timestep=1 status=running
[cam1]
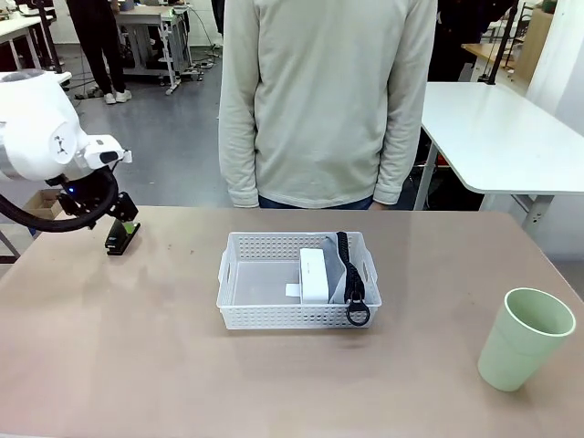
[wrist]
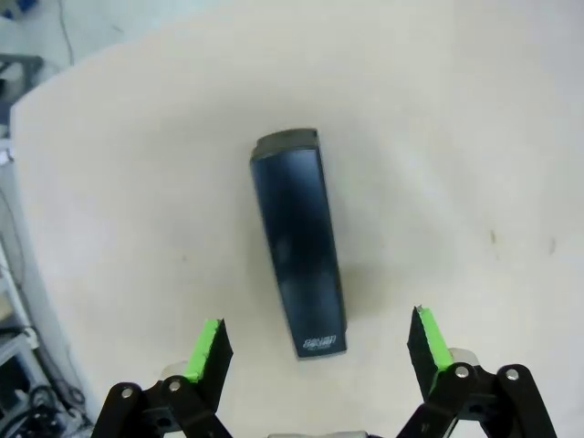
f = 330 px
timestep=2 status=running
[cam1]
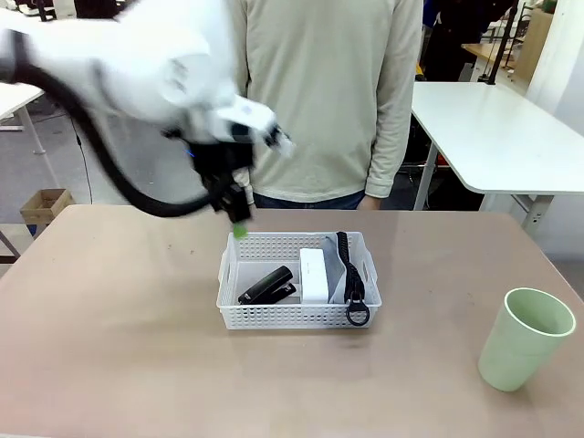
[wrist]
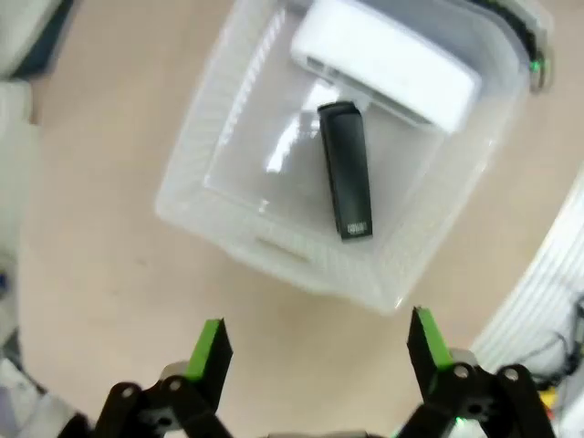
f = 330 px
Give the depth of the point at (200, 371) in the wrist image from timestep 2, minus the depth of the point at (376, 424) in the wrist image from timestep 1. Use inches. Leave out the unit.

-4.4

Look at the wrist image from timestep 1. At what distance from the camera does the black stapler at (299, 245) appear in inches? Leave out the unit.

5.4

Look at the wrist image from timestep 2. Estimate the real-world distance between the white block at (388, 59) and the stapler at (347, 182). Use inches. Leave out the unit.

4.2

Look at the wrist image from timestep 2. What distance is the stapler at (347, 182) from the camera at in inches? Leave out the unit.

10.8

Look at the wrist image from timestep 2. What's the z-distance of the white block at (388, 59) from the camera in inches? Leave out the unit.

8.0

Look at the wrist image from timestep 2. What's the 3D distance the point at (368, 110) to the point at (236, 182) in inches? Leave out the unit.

5.6

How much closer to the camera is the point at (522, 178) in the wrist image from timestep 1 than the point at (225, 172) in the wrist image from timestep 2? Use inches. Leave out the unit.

5.3

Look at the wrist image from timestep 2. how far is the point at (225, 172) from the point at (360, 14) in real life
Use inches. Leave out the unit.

7.3

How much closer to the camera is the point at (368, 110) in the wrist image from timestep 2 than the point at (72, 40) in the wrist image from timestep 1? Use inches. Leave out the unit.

24.8

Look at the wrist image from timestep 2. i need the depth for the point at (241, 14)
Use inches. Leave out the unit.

7.7

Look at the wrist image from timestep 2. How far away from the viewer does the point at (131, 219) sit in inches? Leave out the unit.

12.9

